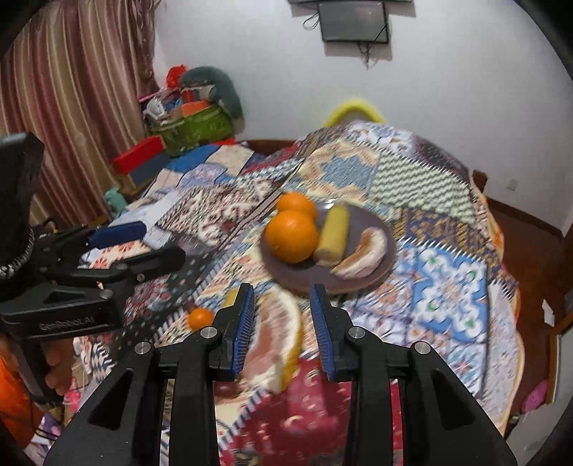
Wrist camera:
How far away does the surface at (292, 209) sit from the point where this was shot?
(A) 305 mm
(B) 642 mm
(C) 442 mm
A
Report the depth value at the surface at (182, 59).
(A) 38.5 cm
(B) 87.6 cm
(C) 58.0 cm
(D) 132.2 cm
D
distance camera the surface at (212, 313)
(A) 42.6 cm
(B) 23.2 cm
B
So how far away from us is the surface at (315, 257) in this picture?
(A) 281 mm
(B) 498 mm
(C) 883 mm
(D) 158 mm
A
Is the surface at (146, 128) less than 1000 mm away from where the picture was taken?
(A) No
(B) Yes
A
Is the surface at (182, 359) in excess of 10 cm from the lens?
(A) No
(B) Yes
A
